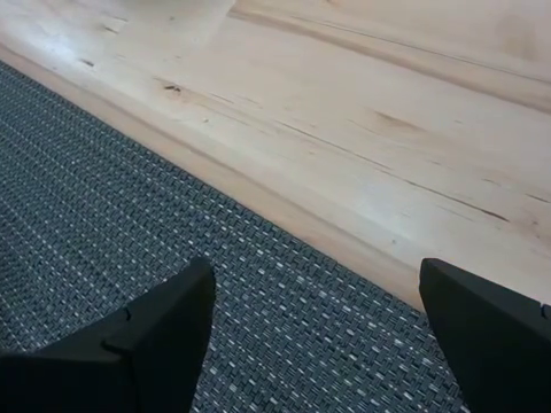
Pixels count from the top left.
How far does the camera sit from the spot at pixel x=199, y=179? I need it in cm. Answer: 17.8 cm, roughly.
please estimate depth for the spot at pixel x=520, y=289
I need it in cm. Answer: The spot at pixel x=520, y=289 sits about 11.8 cm away.
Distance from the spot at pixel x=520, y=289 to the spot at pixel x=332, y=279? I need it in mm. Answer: Around 62 mm.
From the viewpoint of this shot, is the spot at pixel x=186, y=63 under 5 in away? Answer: no
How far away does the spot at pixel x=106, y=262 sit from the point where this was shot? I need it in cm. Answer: Depth: 18.0 cm.
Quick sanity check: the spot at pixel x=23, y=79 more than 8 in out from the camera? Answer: yes
